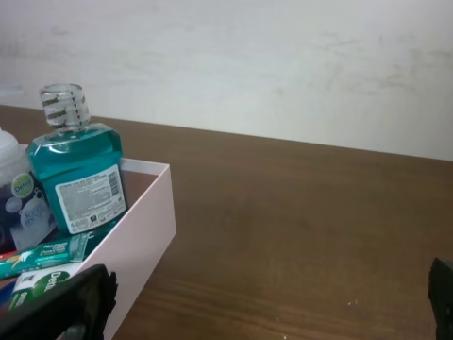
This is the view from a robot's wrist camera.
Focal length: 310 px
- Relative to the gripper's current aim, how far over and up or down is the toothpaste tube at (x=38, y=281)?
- Left by 18.9 centimeters, down by 12.4 centimeters.
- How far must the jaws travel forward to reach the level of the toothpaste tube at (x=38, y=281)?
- About 12.2 centimeters.
